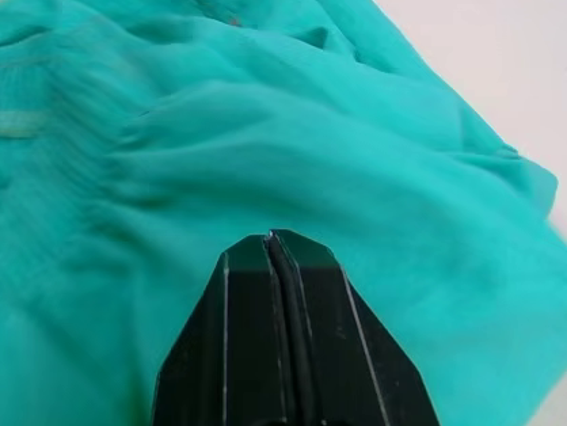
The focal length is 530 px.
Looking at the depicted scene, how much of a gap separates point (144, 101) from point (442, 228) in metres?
0.078

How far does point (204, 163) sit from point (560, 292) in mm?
86

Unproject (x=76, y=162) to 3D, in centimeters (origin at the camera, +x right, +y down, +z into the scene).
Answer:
(-5.1, -1.3, 12.7)

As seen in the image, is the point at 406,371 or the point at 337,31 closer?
the point at 406,371

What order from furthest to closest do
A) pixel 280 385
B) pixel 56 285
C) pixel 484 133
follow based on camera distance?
pixel 484 133 → pixel 56 285 → pixel 280 385

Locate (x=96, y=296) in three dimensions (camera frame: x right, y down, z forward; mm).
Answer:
(-40, 18, 112)

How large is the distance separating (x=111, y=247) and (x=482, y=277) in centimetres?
8.2

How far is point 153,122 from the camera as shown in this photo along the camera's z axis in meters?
0.124

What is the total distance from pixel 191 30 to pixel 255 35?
0.063 feet

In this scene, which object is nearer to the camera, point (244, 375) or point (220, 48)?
point (244, 375)

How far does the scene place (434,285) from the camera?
118mm

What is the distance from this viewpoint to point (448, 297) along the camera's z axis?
11.7 cm

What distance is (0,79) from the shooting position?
0.141 meters

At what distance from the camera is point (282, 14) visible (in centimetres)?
17.2

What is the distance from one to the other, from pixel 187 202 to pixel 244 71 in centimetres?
4.5

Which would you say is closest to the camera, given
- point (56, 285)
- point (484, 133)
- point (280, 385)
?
point (280, 385)

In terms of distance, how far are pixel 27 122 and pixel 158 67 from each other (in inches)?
1.48

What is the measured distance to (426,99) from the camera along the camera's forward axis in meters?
0.154

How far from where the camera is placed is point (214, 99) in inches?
4.87

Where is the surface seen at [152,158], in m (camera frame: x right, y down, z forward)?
(-0.030, -0.012, 0.118)

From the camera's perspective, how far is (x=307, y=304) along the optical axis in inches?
2.69

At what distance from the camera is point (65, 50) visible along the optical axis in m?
0.143

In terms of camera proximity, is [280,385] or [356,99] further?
[356,99]
